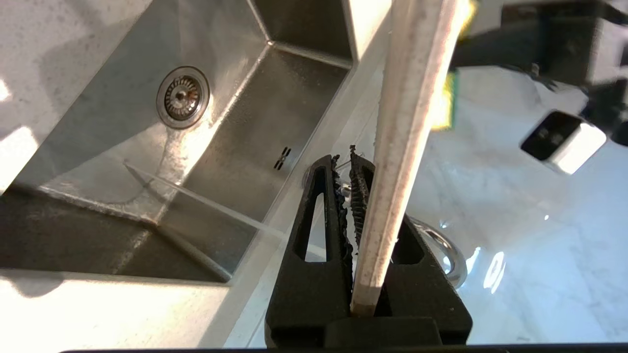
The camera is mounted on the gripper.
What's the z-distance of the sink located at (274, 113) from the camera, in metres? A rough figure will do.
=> 0.64 metres
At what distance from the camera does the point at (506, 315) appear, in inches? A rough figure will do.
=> 22 inches
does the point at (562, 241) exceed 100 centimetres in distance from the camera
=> No
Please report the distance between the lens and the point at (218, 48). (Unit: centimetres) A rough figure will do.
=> 60 centimetres
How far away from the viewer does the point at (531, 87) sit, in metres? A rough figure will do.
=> 0.72 metres
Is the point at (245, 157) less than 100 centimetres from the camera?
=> Yes
